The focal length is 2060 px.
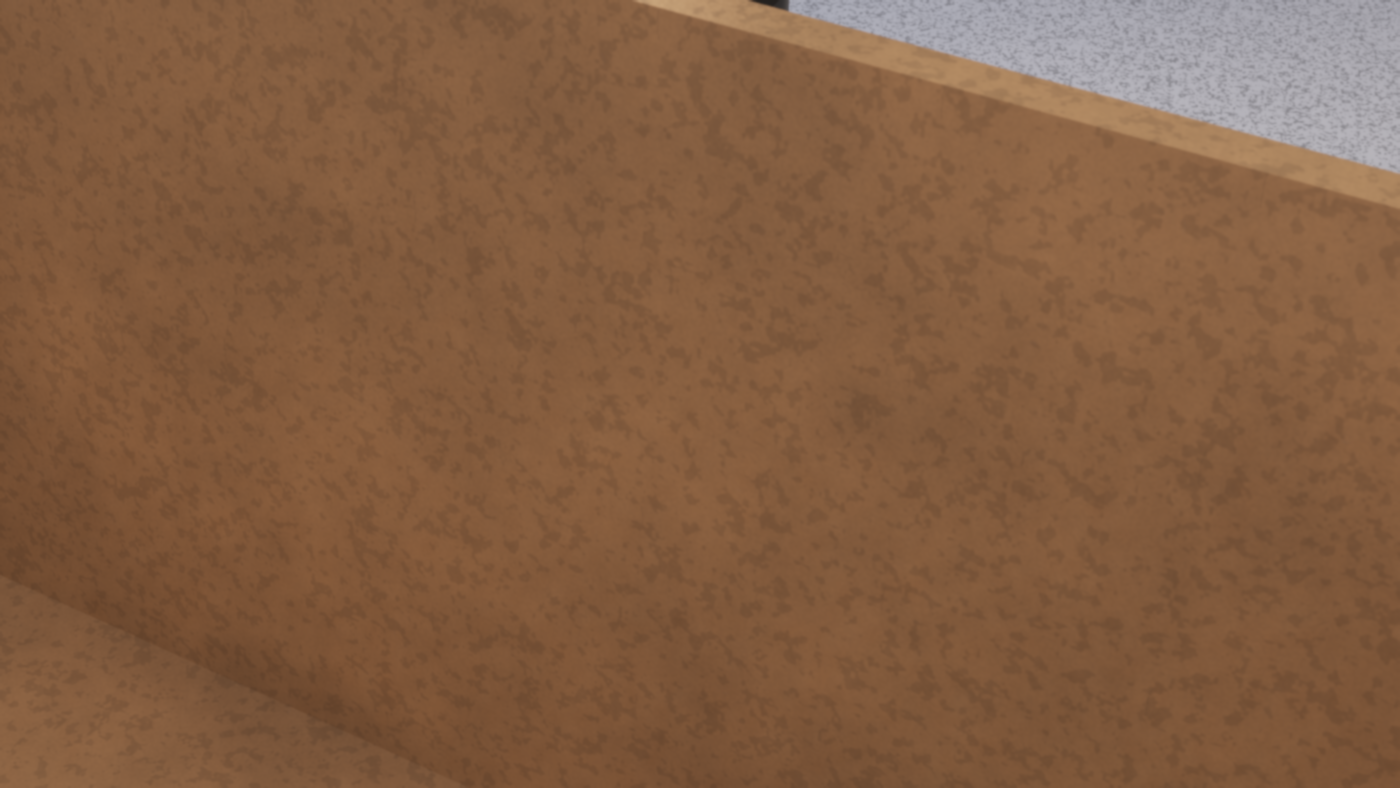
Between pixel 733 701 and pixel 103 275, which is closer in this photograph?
pixel 733 701

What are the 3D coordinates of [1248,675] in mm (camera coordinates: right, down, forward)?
(98, 51, 370)

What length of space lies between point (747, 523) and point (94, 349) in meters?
0.176

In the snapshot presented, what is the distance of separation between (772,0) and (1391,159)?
0.912 ft

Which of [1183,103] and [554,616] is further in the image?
[1183,103]

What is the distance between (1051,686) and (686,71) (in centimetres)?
13.6

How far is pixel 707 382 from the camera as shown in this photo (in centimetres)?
39.9

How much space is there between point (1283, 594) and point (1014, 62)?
0.529 meters

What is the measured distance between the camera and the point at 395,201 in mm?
417

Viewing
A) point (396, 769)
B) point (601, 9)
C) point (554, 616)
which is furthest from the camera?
point (396, 769)

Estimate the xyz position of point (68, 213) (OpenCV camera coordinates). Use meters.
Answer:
(-0.144, -0.041, 0.470)

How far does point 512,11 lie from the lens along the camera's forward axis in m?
0.378

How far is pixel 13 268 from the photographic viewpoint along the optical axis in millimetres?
490

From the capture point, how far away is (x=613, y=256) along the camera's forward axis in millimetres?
395

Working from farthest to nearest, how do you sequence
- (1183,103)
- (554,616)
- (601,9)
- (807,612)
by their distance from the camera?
(1183,103), (554,616), (807,612), (601,9)

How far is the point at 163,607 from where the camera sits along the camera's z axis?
0.529 m

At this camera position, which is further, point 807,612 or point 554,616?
point 554,616

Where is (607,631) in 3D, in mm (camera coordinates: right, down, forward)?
(-20, 52, 449)

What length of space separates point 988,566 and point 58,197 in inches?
9.03

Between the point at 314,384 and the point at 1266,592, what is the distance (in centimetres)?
21.2

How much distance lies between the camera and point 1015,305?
14.00 inches

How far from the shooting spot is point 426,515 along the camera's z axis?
18.12 inches

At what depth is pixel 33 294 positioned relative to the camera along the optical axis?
49.1 cm
